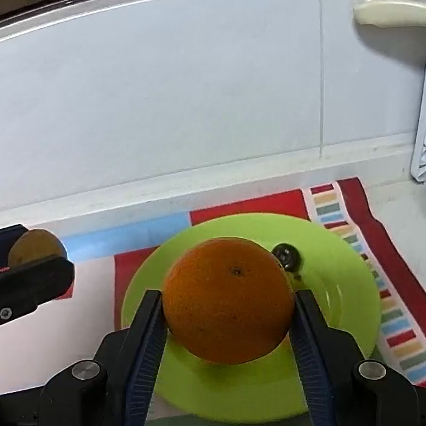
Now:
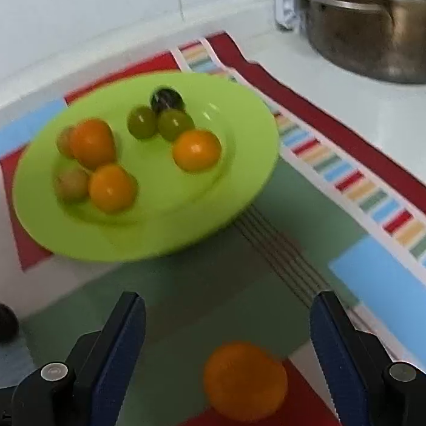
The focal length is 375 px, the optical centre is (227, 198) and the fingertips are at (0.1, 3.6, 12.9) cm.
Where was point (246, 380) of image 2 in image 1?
out of view
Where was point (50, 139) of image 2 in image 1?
[168, 256]
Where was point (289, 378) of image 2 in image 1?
out of view
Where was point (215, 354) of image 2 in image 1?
out of view
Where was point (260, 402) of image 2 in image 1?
out of view
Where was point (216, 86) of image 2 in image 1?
[337, 250]
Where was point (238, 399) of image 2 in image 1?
out of view
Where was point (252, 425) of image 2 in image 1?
out of view
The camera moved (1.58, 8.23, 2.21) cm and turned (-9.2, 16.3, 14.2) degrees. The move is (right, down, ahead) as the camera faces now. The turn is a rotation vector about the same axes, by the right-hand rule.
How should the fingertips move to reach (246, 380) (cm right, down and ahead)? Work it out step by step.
In image 1: out of view, so can't triangulate
Depth by eye ≈ 15.1 cm
Right of the camera ≈ 0.8 cm
Down from the camera ≈ 8.0 cm
Offset = (right, down, depth) - fingertips = (0.8, 8.0, 15.1) - (0.1, 3.6, 12.9) = (0.7, 4.4, 2.2) cm
Between the fingers? no
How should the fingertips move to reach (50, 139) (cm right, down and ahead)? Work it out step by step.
In image 1: (168, 256)
Lens distortion: too large to triangulate
Depth by eye ≈ 31.6 cm
Right of the camera ≈ -16.3 cm
Down from the camera ≈ -5.5 cm
Offset = (right, down, depth) - fingertips = (-16.3, -5.5, 31.6) - (0.1, 3.6, 12.9) = (-16.4, -9.1, 18.7) cm
Between the fingers? no
